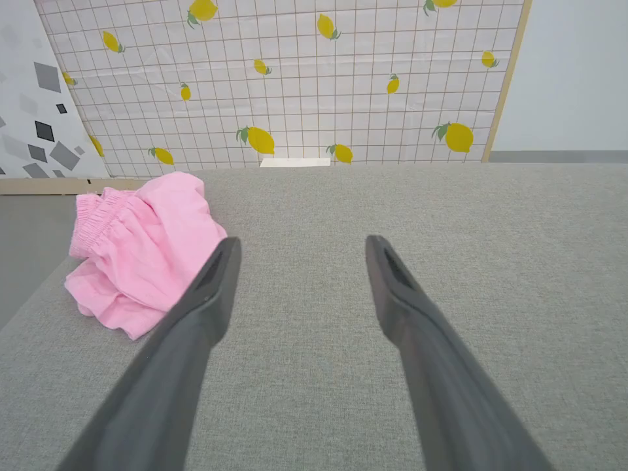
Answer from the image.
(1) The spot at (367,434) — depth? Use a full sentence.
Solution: The spot at (367,434) is at a depth of 20.3 centimetres.
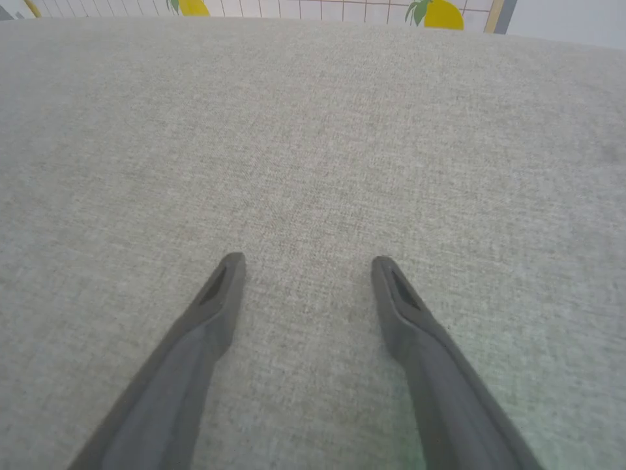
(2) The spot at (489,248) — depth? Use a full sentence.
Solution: The spot at (489,248) is at a depth of 11.0 centimetres.
